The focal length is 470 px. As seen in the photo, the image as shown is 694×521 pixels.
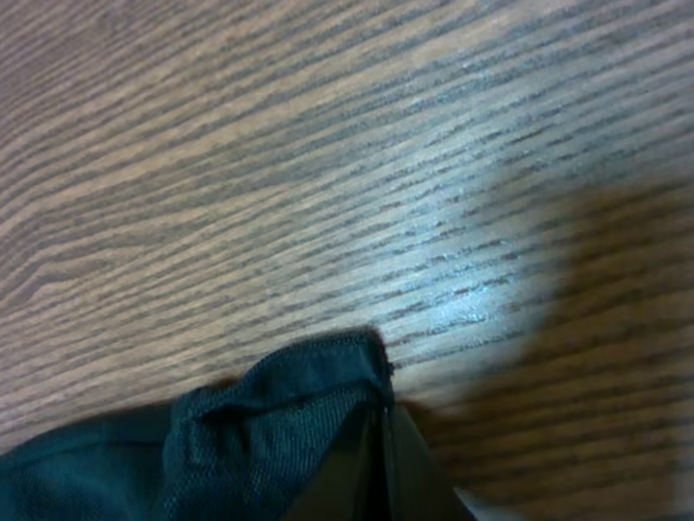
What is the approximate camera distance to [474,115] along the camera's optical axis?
0.297ft

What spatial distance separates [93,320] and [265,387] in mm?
56

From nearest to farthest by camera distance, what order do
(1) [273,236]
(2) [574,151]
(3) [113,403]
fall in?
(2) [574,151], (1) [273,236], (3) [113,403]

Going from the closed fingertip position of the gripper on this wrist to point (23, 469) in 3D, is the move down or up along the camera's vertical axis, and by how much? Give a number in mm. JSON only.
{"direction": "down", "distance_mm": 25}

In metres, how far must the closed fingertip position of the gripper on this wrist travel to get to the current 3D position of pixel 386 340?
0.018

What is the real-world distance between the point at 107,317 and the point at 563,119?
0.395ft

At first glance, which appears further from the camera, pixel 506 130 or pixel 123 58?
pixel 123 58

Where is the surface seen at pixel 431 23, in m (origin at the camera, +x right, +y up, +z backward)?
(0.017, 0.048, -0.094)

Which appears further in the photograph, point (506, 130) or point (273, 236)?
point (273, 236)

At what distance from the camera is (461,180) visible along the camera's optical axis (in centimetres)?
9.2

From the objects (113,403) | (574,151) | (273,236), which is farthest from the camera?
(113,403)

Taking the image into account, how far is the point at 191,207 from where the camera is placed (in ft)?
0.386

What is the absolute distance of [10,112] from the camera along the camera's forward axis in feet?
0.465

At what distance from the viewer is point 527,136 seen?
87 millimetres

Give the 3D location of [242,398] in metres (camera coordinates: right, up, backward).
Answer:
(-0.024, -0.032, -0.110)

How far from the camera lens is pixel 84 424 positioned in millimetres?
133

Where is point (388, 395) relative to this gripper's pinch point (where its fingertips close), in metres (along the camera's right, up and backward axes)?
(0.003, 0.006, -0.003)

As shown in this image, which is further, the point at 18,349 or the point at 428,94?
the point at 18,349

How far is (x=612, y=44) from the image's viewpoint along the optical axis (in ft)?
0.265

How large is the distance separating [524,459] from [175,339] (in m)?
0.085

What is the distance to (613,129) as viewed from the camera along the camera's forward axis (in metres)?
0.081

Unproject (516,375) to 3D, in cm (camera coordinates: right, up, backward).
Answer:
(3.3, -2.2, -8.9)

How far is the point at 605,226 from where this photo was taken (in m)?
0.082

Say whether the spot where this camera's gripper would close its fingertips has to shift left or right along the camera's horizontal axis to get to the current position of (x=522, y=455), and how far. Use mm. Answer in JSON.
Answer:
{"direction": "right", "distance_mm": 28}

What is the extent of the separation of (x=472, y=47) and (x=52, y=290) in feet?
0.418

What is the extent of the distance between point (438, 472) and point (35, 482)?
5.03 inches

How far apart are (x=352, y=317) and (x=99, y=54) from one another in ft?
0.323
